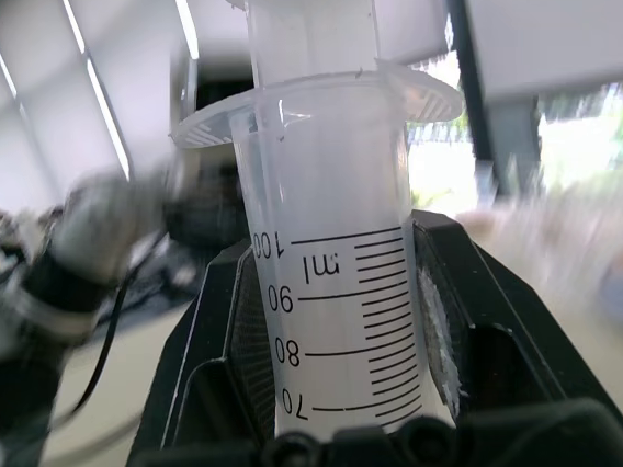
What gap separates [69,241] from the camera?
28.1 cm

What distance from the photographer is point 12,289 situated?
0.29 metres

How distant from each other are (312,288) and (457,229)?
2.9 centimetres

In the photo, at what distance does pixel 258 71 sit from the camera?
8.7 centimetres

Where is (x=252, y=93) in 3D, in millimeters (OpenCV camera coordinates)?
(-11, -26, 79)

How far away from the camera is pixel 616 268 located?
0.39 m

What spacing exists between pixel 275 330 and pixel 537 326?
44 mm

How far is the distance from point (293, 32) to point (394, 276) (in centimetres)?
5.1

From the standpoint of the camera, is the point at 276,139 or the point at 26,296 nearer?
the point at 276,139

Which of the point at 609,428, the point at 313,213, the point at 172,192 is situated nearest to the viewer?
the point at 609,428

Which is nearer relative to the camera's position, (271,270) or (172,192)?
(271,270)

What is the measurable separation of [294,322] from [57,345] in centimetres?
28.7

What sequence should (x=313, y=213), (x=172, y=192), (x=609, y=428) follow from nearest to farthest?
1. (x=609, y=428)
2. (x=313, y=213)
3. (x=172, y=192)

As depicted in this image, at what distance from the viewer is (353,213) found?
80 mm

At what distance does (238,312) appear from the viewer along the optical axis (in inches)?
2.79

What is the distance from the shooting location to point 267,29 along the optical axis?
85mm

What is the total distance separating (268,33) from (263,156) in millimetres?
26

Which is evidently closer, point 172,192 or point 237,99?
point 237,99

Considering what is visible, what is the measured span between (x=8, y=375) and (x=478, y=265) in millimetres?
321

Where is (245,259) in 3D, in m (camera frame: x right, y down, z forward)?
(-0.013, 0.005, 0.087)

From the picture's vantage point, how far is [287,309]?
8.1 cm

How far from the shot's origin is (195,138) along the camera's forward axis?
92mm

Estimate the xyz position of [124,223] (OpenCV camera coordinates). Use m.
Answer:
(-0.122, -0.007, 0.281)
